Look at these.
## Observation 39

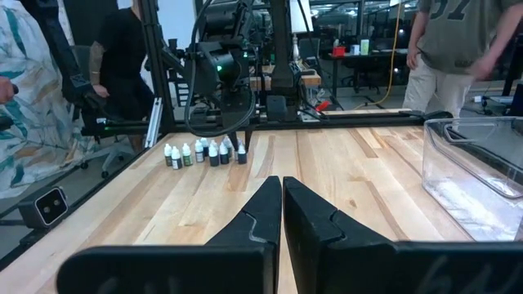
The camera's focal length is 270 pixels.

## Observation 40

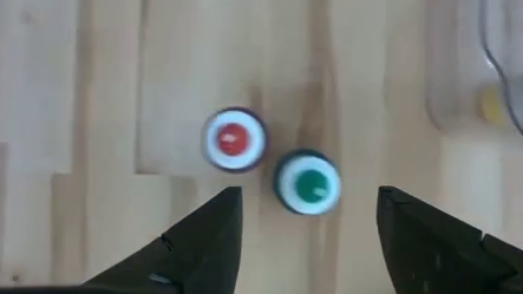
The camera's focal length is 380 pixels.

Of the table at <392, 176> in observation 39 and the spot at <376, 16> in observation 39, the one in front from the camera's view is the table at <392, 176> in observation 39.
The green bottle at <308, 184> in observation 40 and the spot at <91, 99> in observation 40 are 17.7 centimetres apart.
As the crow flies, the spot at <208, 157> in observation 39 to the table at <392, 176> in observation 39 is 37.8 centimetres.
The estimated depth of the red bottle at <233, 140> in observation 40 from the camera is 17.7 centimetres.
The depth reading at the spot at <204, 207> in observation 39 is 42.4 centimetres.
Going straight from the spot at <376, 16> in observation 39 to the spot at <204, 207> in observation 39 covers 449.6 centimetres.
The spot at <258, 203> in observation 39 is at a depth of 8.0 centimetres.
